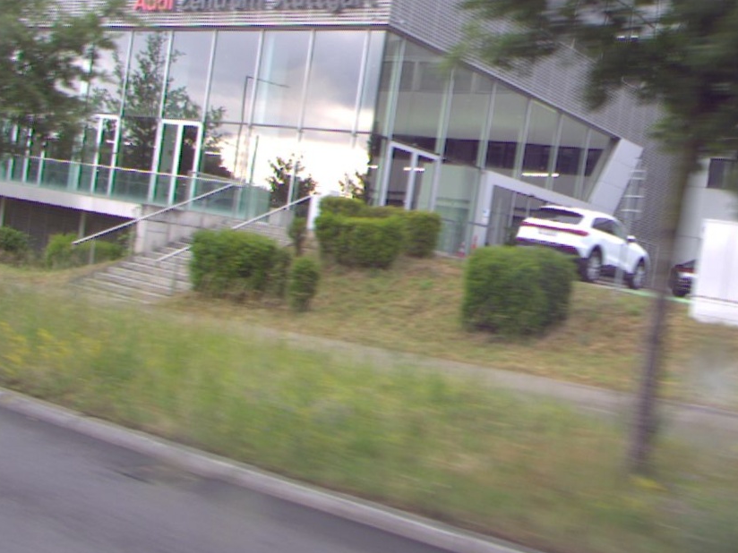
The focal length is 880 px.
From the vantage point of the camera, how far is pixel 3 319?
11.2 m

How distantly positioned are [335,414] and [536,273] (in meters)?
7.96

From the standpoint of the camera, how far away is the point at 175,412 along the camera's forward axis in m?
8.28

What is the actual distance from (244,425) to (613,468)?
311cm

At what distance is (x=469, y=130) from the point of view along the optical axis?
5596cm

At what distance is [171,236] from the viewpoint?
2421 cm

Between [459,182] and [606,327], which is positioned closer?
[606,327]

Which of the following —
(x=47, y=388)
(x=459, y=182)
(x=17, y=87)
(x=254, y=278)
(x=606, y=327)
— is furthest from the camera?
(x=459, y=182)

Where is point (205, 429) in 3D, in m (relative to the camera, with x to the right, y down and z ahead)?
(-1.32, 1.24, 7.84)

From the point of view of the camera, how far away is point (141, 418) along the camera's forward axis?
826 centimetres

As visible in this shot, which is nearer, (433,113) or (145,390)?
(145,390)

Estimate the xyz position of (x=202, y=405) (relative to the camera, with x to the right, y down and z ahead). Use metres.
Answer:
(-1.40, 1.09, 8.15)

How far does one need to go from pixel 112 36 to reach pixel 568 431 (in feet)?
36.6

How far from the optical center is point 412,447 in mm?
7185

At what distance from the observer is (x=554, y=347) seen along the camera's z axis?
14.6m

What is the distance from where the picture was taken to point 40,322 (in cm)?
1081

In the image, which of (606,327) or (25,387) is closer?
(25,387)

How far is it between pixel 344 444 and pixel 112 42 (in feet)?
33.6

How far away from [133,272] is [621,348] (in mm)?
12902

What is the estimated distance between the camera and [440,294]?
18064 mm

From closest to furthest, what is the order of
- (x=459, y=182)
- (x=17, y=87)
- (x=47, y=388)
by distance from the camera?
(x=47, y=388), (x=17, y=87), (x=459, y=182)

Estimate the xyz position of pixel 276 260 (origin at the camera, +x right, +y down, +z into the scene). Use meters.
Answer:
(-1.76, -0.29, 18.43)

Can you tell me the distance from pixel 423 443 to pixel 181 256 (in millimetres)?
16888
